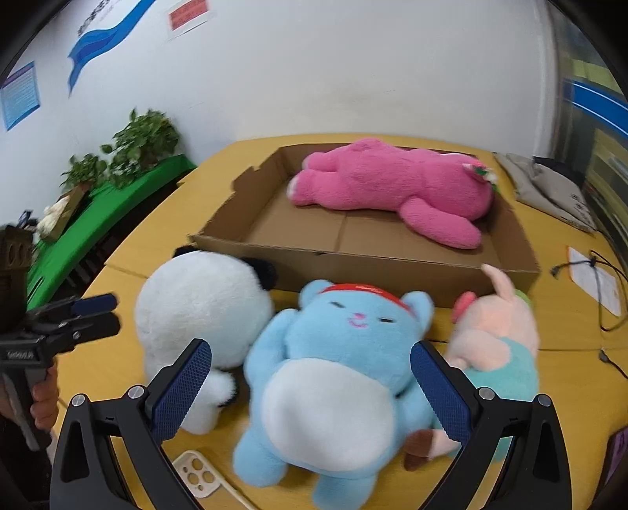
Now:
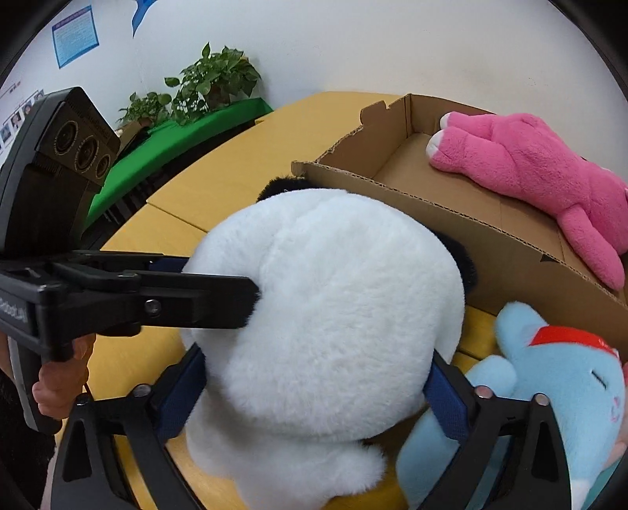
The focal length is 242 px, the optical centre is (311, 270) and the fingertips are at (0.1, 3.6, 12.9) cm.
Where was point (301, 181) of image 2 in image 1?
[194, 246]
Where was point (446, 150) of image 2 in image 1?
[299, 191]
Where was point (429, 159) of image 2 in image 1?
[289, 200]
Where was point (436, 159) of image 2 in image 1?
[293, 199]
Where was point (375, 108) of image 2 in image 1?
[244, 175]
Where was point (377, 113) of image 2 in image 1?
[246, 179]
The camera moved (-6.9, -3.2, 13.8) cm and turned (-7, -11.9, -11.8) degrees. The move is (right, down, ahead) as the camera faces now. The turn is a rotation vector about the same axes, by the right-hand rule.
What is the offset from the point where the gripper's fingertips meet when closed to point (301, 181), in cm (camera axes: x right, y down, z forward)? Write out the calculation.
Match in image 1: (194, 246)
Lens distortion: too large to triangulate
Depth by eye ~ 14.6 cm
Right of the camera ~ -0.7 cm
Down from the camera ~ -5.6 cm
Offset = (right, down, depth) - fingertips = (-0.7, -5.6, 14.6) - (0.1, 3.6, 12.9) = (-0.8, -9.2, 1.7) cm
If I closed now, would that point be between the fingertips? no
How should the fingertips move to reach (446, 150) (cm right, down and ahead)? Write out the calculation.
Match in image 1: (299, 191)
Lens distortion: too large to triangulate
Depth by eye ~ 23.0 cm
Right of the camera ~ 16.0 cm
Down from the camera ~ -14.4 cm
Offset = (right, down, depth) - fingertips = (16.0, -14.4, 23.0) - (0.1, 3.6, 12.9) = (15.9, -18.0, 10.1) cm
If I closed now, would that point be between the fingertips? no
